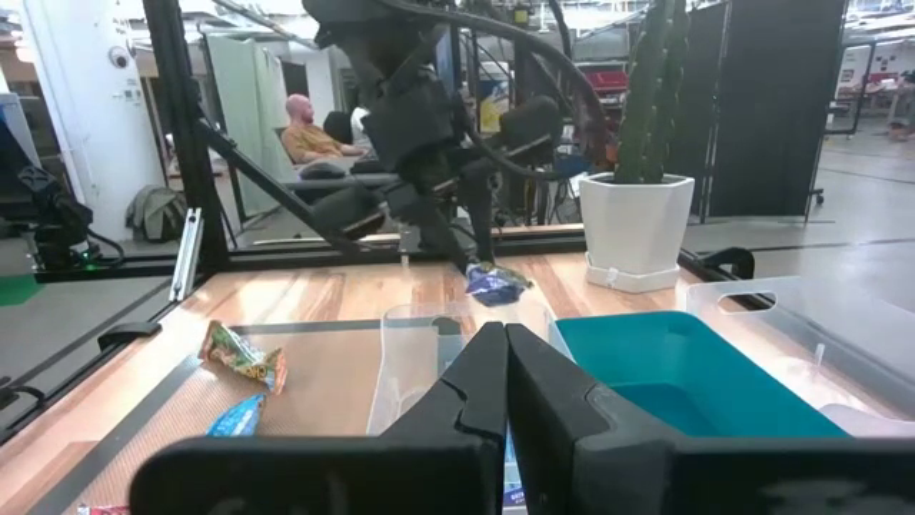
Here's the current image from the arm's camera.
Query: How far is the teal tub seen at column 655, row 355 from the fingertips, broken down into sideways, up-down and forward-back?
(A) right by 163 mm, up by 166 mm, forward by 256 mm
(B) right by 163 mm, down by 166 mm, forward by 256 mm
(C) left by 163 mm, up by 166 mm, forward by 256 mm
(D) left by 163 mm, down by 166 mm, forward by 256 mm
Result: B
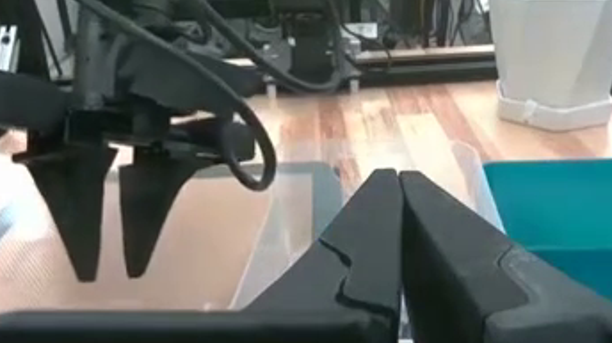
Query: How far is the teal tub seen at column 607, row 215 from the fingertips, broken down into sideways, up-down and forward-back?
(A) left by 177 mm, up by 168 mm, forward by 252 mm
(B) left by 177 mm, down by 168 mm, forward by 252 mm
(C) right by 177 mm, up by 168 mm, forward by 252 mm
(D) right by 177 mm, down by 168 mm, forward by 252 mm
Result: D
